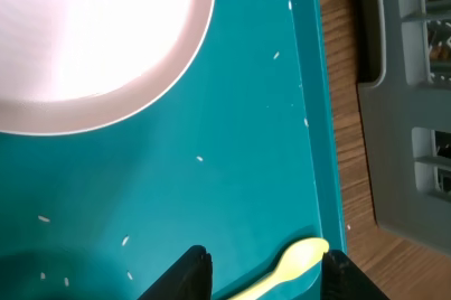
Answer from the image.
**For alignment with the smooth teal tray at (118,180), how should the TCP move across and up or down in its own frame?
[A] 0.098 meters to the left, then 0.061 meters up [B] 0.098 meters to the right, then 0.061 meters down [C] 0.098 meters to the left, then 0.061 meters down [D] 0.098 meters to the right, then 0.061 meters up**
C

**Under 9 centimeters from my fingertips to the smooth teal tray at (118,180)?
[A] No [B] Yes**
A

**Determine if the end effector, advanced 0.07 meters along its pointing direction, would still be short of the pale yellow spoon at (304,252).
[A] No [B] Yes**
B

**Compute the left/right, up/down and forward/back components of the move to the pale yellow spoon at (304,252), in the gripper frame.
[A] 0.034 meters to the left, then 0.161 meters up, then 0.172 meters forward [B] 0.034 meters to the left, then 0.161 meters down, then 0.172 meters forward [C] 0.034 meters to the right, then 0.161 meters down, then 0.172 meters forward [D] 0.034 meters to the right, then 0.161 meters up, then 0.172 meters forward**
C

